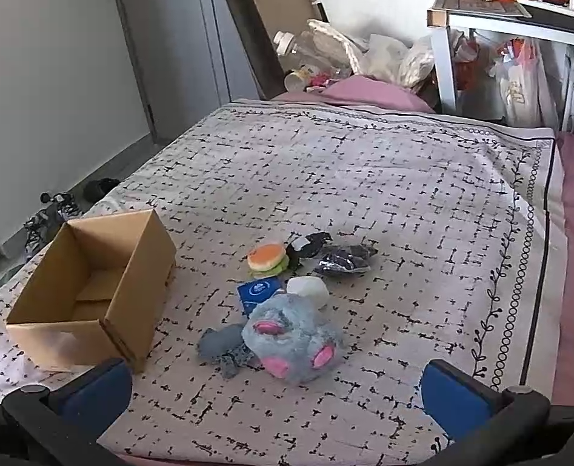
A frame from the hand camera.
the spot at pixel (167,113) depth from viewpoint ... 200.5 centimeters.
pixel of the open cardboard box ... (91,291)
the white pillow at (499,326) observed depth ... Not in view.
pixel of the grey cloth ... (223,348)
viewer distance to the spot at pixel (302,88) ... 120.3 centimeters.
